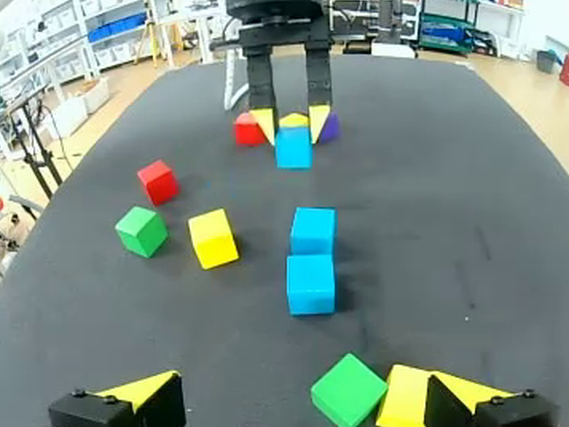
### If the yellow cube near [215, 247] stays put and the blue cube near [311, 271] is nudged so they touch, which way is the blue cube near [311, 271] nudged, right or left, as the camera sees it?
left

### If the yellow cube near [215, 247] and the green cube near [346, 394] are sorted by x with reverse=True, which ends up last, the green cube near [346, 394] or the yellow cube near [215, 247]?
the yellow cube

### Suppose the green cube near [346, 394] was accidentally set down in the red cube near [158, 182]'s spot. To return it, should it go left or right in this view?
right

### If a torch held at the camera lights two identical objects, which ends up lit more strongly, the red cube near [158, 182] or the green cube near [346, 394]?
the green cube

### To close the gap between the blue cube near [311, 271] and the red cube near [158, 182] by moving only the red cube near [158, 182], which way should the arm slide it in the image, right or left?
right

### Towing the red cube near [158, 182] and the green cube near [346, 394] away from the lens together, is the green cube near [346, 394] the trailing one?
yes

